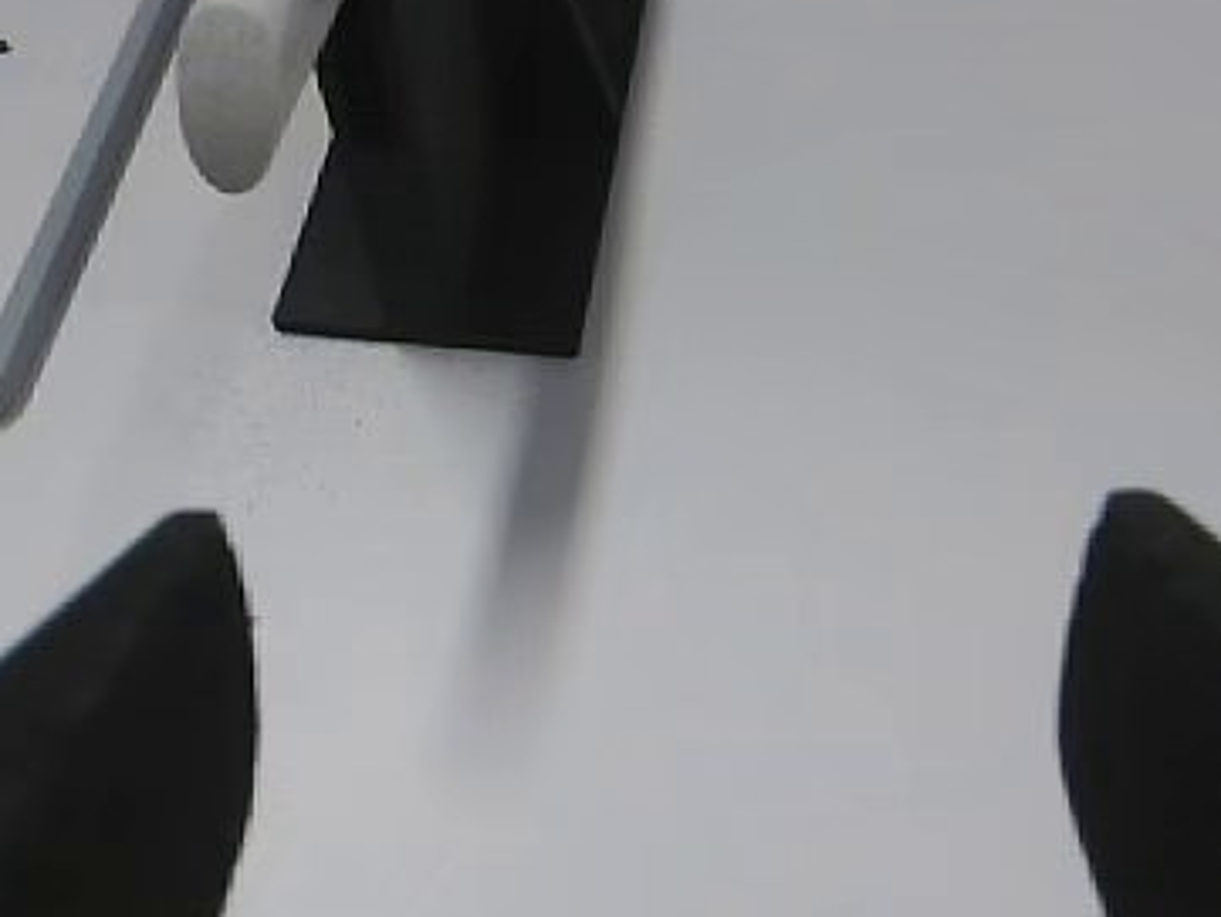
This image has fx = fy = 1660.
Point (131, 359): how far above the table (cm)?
0.0

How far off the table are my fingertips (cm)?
23.0

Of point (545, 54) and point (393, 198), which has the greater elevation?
point (393, 198)

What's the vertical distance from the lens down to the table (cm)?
34.3

